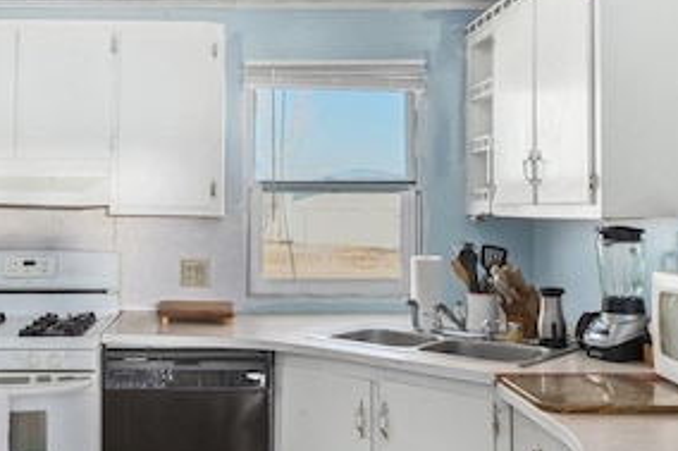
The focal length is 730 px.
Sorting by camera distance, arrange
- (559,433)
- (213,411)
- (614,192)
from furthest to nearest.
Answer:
(213,411)
(614,192)
(559,433)

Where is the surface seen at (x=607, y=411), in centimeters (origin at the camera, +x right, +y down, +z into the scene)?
(62, 44, 189)

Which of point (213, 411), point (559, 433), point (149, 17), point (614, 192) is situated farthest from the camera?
point (149, 17)

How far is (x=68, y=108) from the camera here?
2.96 meters

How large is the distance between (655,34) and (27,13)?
8.45 feet

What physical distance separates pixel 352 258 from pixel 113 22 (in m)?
1.54

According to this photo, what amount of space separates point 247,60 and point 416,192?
1011mm

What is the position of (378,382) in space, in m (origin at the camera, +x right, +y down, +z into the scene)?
(0.11, 0.52, 2.52)

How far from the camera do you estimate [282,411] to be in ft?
9.11

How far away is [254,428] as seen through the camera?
2.78m

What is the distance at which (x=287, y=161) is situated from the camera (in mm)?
3452

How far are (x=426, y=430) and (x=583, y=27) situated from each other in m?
1.33

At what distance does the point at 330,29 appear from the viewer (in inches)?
136

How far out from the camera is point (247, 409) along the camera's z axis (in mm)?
2772

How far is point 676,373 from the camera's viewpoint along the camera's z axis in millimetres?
2145

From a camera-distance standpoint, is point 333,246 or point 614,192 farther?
point 333,246

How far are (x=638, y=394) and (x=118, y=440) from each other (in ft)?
5.80

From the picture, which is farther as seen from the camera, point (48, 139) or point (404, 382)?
point (48, 139)

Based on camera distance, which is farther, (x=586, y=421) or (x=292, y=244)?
(x=292, y=244)

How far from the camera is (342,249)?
3.52m

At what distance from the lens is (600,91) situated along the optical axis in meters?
2.26

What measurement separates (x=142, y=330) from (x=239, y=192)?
0.87m

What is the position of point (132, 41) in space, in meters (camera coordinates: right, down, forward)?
(-0.89, -0.79, 2.99)
